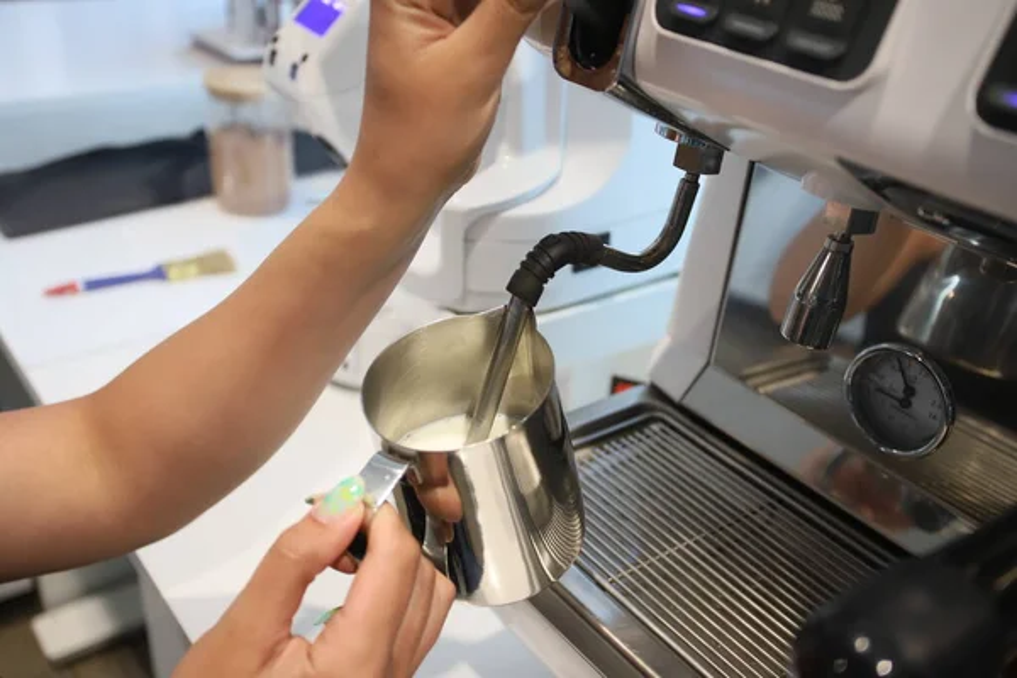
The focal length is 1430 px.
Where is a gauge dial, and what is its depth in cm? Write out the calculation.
Location: (900, 399)
Edges: (861, 353), (938, 446)
Size in pixels = √((938 - 861)² + (446 - 353)²) = 121 px
Physical size ≈ 5.6 cm
Depth = focal length · physical size / size in pixels = 1430 · 5.6 / 121 = 66.2 cm
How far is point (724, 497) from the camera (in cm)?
70.4
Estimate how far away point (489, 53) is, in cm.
54.2
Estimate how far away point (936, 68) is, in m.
0.458
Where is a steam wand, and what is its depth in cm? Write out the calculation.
Location: (582, 255)
Edges: (466, 438), (714, 146)
Size in pixels = √((714 - 466)² + (438 - 146)²) = 383 px
Physical size ≈ 16.1 cm
Depth = focal length · physical size / size in pixels = 1430 · 16.1 / 383 = 60.1 cm
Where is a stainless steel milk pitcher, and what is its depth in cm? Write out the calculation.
Location: (490, 478)
Edges: (426, 326), (527, 597)
Size in pixels = √((527 - 426)² + (597 - 326)²) = 289 px
Physical size ≈ 11.9 cm
Depth = focal length · physical size / size in pixels = 1430 · 11.9 / 289 = 58.9 cm
